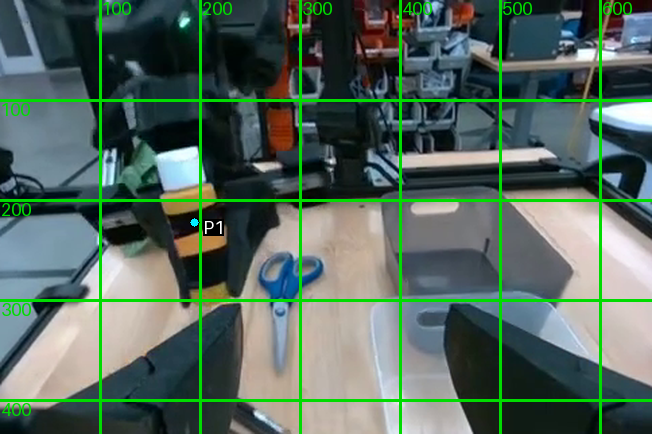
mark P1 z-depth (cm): 27.1
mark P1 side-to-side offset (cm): left by 7.7
